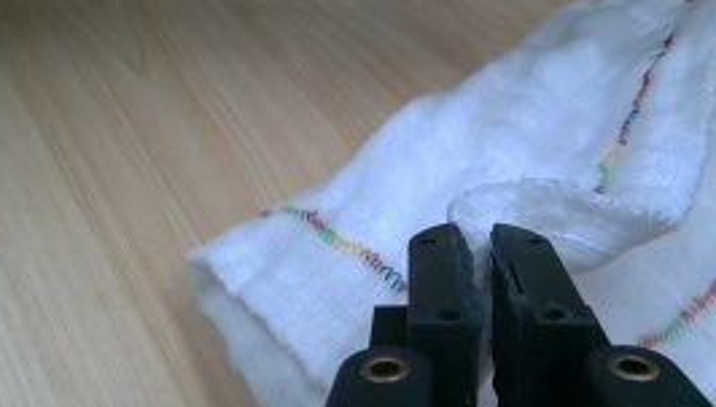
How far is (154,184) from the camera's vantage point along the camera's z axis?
0.211m

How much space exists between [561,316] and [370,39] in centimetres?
21.8

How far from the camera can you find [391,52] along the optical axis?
0.884ft

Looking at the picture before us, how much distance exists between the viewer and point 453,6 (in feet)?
0.974

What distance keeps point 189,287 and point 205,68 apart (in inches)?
4.06

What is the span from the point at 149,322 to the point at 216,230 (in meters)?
0.037

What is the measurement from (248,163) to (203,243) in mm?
38

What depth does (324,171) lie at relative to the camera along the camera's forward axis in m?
0.221

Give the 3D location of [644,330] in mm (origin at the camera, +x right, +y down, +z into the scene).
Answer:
(95, 42, 182)

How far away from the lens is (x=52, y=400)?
0.163m

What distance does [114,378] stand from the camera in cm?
16.8

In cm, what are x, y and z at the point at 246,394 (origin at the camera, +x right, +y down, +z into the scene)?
(-3.1, 5.4, 16.7)

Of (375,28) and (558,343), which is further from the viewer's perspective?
(375,28)

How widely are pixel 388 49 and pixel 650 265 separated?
14.8 centimetres

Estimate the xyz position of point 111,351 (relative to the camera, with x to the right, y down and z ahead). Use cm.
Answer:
(-6.9, 4.2, 17.3)

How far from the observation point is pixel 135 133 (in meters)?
0.225

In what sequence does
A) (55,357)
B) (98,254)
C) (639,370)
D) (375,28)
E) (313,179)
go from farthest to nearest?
(375,28), (313,179), (98,254), (55,357), (639,370)

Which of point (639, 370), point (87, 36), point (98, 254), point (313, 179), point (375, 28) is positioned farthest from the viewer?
point (375, 28)

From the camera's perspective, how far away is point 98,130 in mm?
224

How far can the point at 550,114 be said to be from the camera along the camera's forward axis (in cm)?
18.5

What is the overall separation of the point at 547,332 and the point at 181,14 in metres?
0.242

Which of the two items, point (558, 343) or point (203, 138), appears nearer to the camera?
point (558, 343)

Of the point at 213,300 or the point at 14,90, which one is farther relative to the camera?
the point at 14,90
